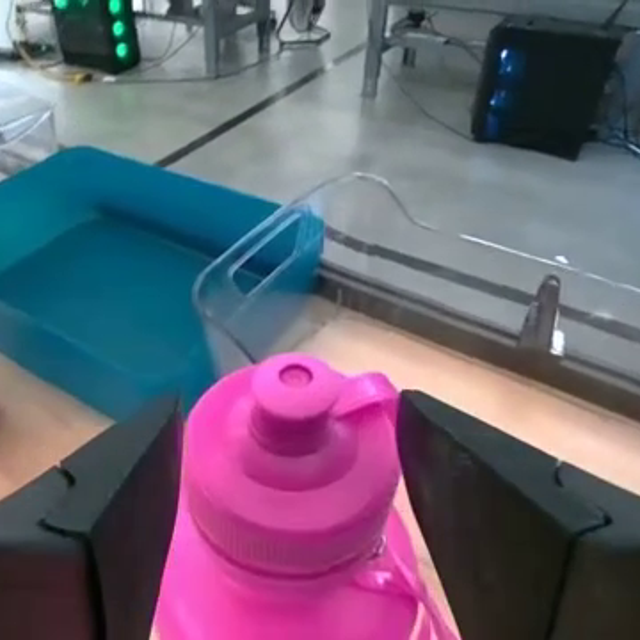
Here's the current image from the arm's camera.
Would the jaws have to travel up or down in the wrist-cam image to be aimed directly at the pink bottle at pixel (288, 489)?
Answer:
Down
